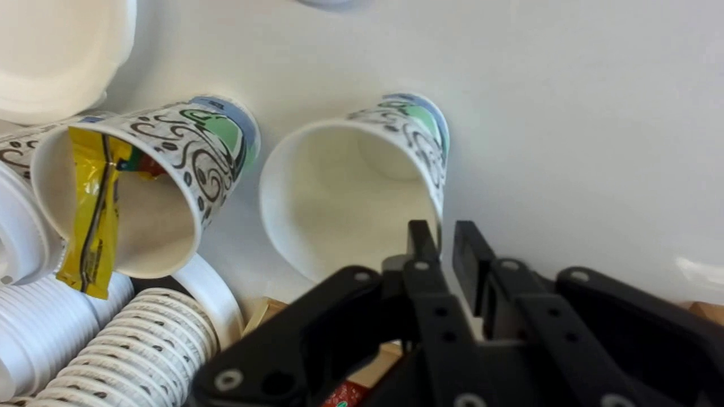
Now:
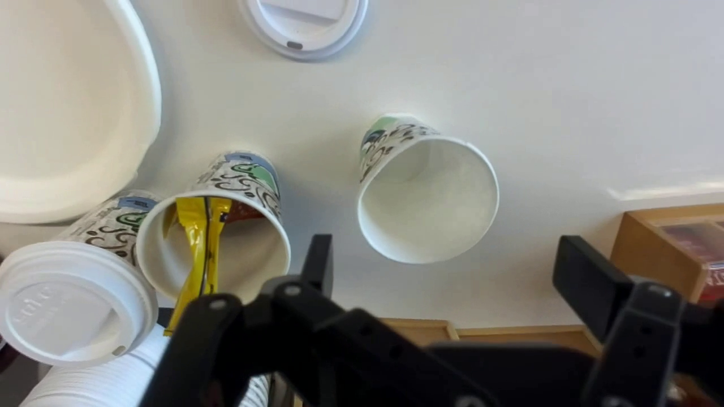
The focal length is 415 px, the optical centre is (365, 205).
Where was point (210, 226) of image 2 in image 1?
[107, 171]
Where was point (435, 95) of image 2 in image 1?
[466, 85]
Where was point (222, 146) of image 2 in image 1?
[204, 87]
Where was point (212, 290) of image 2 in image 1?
[102, 246]
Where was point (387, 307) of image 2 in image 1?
hidden
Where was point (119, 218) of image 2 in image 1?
hidden
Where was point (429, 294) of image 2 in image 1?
hidden
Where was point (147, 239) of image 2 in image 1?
[47, 167]
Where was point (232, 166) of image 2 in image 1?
[184, 109]
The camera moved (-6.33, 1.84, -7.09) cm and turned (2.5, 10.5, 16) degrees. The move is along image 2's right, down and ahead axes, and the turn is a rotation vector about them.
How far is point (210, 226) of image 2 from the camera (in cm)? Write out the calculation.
In image 1: (107, 171)
Lens distortion: small
With the camera's turn undone = (107, 171) rotated by (-2.5, -10.5, -16) degrees = (-10, 280)
Disparity in x = -10 - 210 = -220 px
Pixels from centre = -10 - 365 = -375 px
Depth = (focal length × move right - pixels from centre × move ahead) / disparity = (415 × (-6.33) - (-375) × (-7.09)) / (-220) = (-2626.95 - 2658.75) / (-220) = -5285.7 / (-220) = 24.0 cm
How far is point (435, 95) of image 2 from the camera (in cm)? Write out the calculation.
In image 1: (466, 85)
Lens distortion: small
With the camera's turn undone = (466, 85) rotated by (-2.5, -10.5, -16) degrees = (355, 94)
Disparity in x = 355 - 435 = -80 px
Pixels from centre = 355 - 365 = -10 px
Depth = (focal length × move right - pixels from centre × move ahead) / disparity = (415 × (-6.33) - (-10) × (-7.09)) / (-80) = (-2626.95 - 70.9) / (-80) = -2697.85 / (-80) = 33.7 cm
